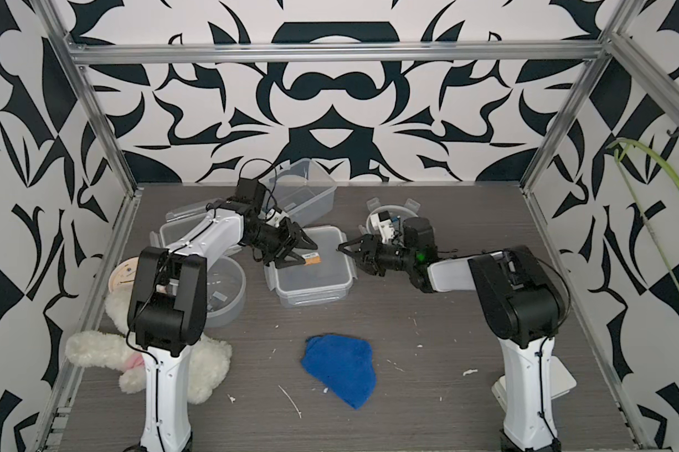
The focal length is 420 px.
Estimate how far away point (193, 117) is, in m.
1.097
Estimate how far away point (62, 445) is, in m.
0.798
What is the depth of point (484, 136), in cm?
115.0
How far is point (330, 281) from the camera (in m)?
0.936
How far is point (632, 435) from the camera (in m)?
0.821
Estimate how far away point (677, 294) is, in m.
0.731
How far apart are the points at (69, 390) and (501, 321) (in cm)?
85.1
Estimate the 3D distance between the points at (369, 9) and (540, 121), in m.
0.565
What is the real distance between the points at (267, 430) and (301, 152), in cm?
69.3
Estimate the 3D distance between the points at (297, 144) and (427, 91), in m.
0.364
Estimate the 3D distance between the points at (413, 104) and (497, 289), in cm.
62.7
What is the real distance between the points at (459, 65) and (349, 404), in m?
0.800
